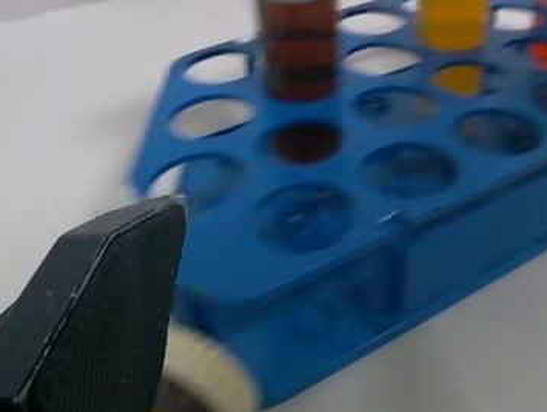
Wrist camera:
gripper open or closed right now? Can't tell, only one black jaw is clearly in view.
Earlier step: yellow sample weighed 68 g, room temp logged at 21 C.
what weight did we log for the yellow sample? 68 g
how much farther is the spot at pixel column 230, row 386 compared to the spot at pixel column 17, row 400 By about 8.6cm.
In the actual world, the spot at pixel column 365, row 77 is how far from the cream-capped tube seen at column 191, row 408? Roughly 13.1cm in a straight line.
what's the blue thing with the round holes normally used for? holding test tubes or vials
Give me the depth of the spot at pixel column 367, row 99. 21.1cm or so.
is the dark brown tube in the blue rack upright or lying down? upright
